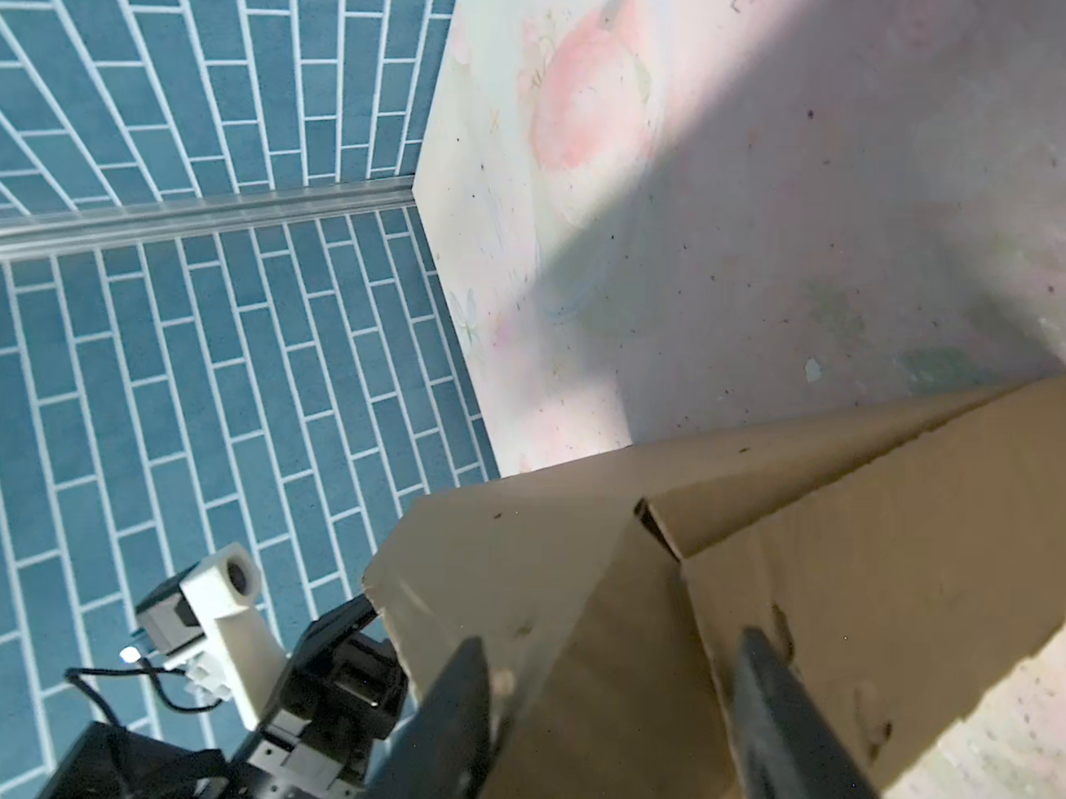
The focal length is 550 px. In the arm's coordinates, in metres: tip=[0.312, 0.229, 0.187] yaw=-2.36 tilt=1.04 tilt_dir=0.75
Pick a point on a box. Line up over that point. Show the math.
Box: at (904, 534)
Going straight down, the gripper lands at: (600, 661)
Error right in the picture ≈ 0.008 m
Error up in the picture ≈ -0.004 m
Picture right, in the arm's axes = (cos(yaw), sin(yaw)) = (cos(-2.36), sin(-2.36)) = (-0.710, -0.704)
Picture up, in the arm's axes = (-sin(yaw), cos(yaw)) = (0.704, -0.710)
Move = error right × picture right + error up × picture up = 0.008 × (-0.710, -0.704) + (-0.004) × (0.704, -0.710) = (-0.008, -0.003) m
Goal = tip + move = (0.312, 0.229) + (-0.008, -0.003) = (0.304, 0.226) m
Distance to move = √((-0.008)² + (-0.003)²) = 0.009 m
Lined up before moving (within 0.02 m)? 0.009 < 0.02, so yes
